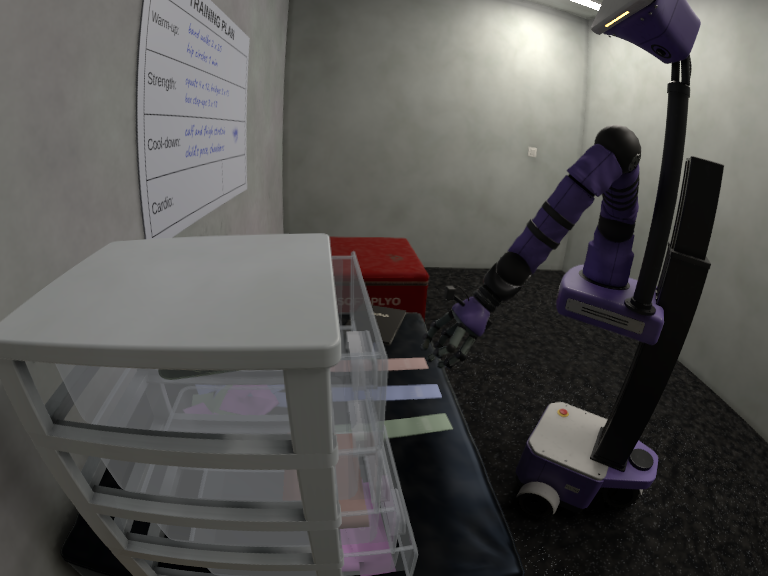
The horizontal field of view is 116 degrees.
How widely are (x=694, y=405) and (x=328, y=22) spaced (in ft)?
12.208

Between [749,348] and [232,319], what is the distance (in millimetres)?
2517

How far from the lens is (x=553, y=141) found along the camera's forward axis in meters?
3.094

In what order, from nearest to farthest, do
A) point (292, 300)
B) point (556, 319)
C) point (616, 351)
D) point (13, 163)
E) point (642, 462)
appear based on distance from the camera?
point (292, 300) < point (13, 163) < point (642, 462) < point (616, 351) < point (556, 319)

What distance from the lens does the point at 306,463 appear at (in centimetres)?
27.1

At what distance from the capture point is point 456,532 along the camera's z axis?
1.653ft

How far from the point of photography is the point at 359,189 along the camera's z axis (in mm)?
3116

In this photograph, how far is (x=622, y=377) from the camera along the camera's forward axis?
1879 mm

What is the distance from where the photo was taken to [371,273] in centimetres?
198.5

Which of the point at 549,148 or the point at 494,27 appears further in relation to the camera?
the point at 549,148

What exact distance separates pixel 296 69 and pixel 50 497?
10.211ft

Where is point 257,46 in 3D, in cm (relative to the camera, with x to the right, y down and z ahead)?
(-70.1, -133.9, 172.0)

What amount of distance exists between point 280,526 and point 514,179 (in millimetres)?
3403

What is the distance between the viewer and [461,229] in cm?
334.9

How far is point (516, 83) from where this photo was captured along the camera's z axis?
2859 mm

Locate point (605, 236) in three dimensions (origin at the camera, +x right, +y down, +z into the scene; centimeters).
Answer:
(61.4, -14.3, 91.9)

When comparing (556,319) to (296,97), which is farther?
(296,97)

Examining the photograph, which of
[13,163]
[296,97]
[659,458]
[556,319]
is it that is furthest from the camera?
[296,97]

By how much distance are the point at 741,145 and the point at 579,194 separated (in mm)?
2023

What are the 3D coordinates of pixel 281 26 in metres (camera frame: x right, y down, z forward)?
(-0.764, -1.949, 2.281)

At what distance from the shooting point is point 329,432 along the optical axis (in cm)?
26.1

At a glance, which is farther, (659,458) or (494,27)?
(494,27)

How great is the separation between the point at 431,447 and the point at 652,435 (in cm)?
147.3
